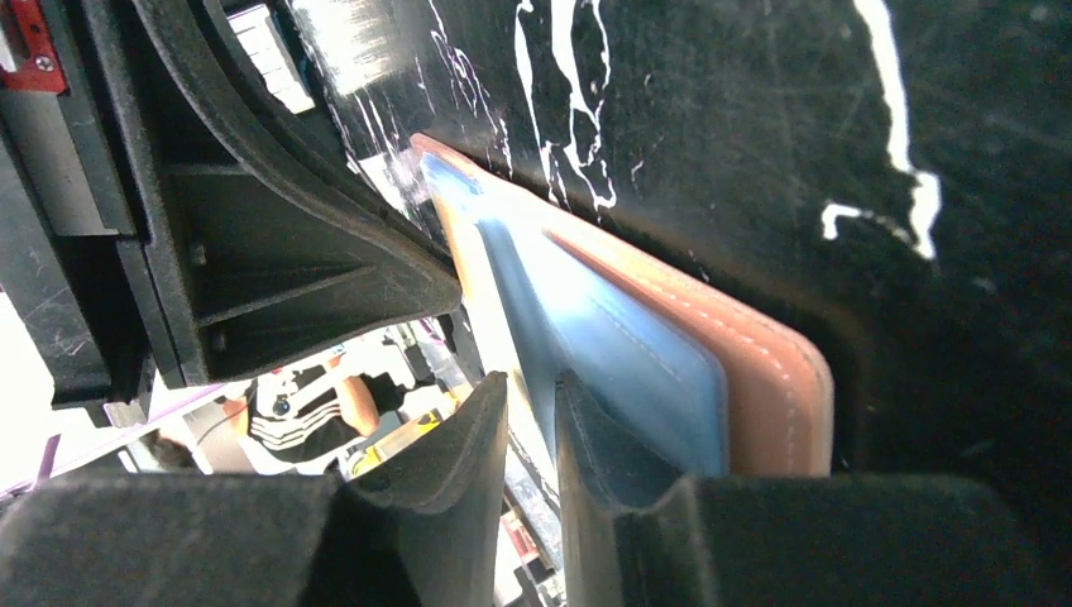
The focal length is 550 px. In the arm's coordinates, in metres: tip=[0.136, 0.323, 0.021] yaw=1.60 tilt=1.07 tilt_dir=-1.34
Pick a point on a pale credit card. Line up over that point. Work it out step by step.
Pale credit card: pixel (486, 285)
Spot straight below the gripper: (535, 376)
Offset right in the picture ~ -0.027 m
Offset up in the picture ~ 0.012 m
Picture right, in the arm's axes = (cos(yaw), sin(yaw)) = (cos(1.60), sin(1.60)) = (-0.029, 1.000)
Picture up, in the arm's axes = (-sin(yaw), cos(yaw)) = (-1.000, -0.029)
Move = offset right * picture right + offset up * picture up = -0.027 * (-0.029, 1.000) + 0.012 * (-1.000, -0.029) = (-0.011, -0.027) m
Target = tip + move = (0.136, 0.323) + (-0.011, -0.027) = (0.125, 0.296) m
Distance to move = sqrt((-0.011)**2 + (-0.027)**2) = 0.029 m
Lined up before moving (within 0.02 m)? 0.029 >= 0.02, so no
